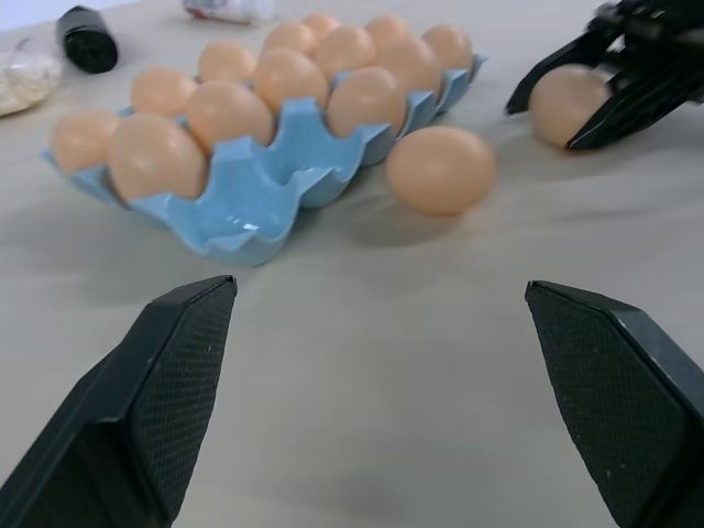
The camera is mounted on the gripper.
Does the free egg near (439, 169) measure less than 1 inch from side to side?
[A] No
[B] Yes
A
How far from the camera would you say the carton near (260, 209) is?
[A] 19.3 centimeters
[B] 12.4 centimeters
A
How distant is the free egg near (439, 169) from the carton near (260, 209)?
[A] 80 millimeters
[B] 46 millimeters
A
